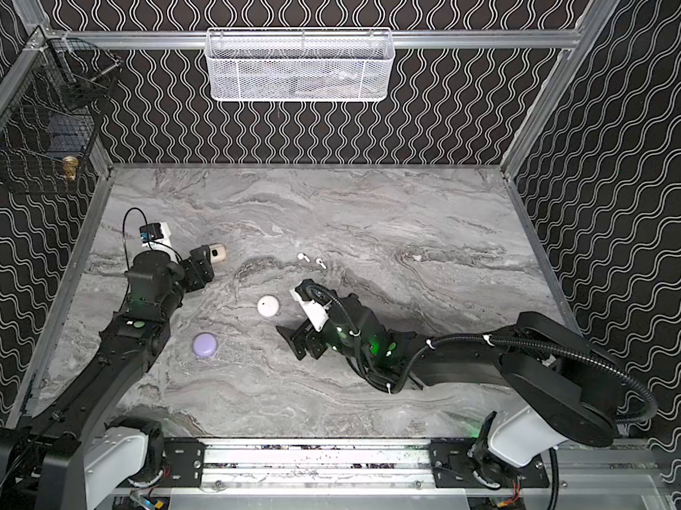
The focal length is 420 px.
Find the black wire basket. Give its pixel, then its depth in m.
(49, 124), 0.925 m
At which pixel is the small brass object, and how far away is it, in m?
(71, 162), 0.832 m
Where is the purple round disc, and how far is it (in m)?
(204, 345), 0.889 m
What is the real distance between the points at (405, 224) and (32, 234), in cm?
88.1
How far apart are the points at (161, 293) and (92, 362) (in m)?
0.145
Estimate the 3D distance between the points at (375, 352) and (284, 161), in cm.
71.5
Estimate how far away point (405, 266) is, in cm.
102.6
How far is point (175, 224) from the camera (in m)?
1.100
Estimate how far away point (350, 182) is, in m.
1.196
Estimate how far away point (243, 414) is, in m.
0.819
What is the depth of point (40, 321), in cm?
96.3
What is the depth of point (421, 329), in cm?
92.9
